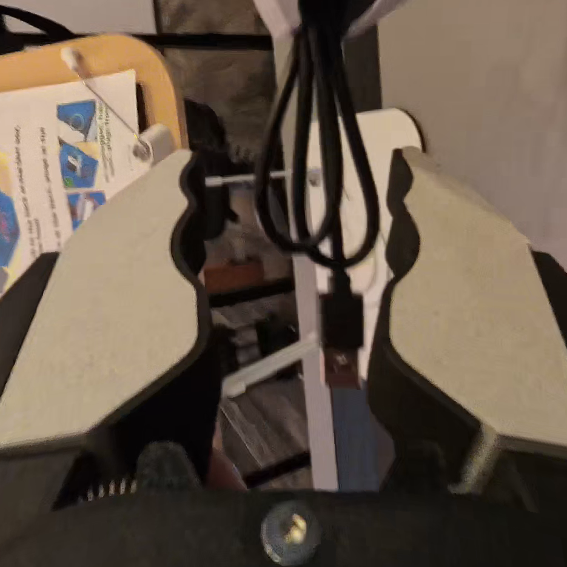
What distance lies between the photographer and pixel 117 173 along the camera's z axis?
0.975 ft

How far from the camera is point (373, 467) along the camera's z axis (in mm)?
479

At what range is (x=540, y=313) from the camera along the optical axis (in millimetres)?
79

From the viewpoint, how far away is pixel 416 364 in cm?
7.3

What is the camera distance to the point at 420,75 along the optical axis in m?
0.299

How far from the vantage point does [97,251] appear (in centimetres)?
9.2

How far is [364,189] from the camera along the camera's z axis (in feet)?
0.463

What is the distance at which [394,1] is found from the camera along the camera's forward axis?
0.361ft

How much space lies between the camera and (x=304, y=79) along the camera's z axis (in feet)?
0.425
